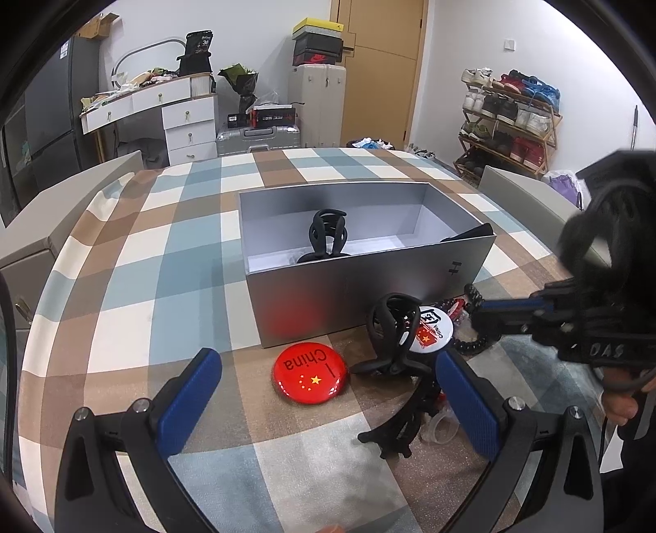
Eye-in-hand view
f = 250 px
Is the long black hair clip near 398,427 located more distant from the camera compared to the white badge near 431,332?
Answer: no
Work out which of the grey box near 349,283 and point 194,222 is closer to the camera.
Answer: the grey box near 349,283
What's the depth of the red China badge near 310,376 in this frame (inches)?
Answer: 5.4 inches
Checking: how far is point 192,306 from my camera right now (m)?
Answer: 0.174 metres
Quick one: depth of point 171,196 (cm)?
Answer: 31.1 centimetres
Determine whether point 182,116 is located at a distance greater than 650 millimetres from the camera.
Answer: yes
